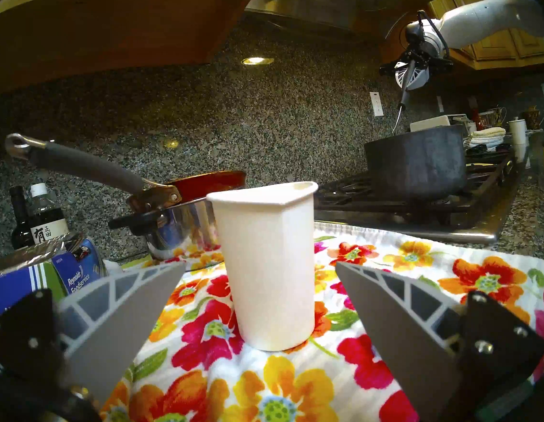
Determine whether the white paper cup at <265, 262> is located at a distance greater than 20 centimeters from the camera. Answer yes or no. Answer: no
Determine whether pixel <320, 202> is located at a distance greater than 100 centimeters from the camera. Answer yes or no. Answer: no
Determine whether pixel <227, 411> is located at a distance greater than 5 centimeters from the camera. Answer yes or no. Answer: yes
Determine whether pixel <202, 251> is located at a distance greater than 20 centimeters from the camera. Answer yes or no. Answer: yes
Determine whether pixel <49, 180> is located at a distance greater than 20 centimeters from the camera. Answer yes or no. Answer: yes
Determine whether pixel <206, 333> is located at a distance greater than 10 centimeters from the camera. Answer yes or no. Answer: yes
